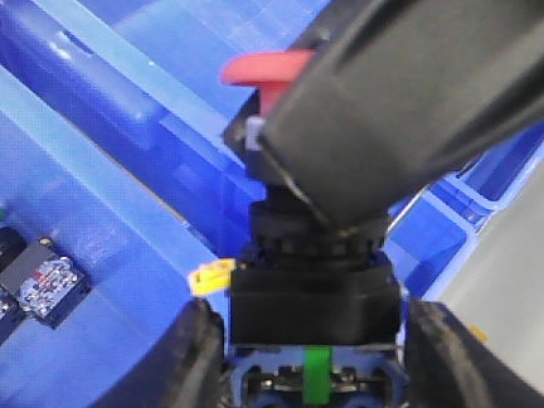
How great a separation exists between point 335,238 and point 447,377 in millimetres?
31

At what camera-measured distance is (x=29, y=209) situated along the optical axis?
0.37 metres

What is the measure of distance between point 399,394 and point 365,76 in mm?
60

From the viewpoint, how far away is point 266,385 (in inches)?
4.50

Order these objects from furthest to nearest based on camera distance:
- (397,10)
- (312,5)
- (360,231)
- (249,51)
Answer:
(312,5) → (249,51) → (360,231) → (397,10)

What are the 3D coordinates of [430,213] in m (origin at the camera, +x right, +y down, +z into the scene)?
(0.242, 0.014, 0.932)

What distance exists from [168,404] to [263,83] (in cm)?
5.5

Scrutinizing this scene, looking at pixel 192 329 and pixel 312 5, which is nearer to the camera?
pixel 192 329

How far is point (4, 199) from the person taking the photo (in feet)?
1.32

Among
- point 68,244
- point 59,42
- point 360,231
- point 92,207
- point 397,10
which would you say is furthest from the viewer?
point 68,244

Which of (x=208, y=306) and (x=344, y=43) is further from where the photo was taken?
(x=208, y=306)

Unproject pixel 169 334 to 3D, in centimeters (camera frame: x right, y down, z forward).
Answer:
(-1.7, 2.1, 10.3)

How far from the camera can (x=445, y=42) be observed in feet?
0.29

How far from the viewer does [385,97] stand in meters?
0.09

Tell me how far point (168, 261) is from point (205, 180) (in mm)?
100

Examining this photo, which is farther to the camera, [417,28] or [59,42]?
[59,42]

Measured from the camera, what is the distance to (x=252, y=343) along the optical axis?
11.2cm

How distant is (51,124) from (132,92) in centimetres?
4.5

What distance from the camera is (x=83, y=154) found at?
0.27 metres

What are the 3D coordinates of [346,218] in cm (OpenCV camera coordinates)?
(1.2, 0.2, 9.4)

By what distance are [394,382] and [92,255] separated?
25.8 centimetres

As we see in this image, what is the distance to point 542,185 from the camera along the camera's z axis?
1433mm

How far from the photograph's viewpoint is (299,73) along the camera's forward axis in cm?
9.3
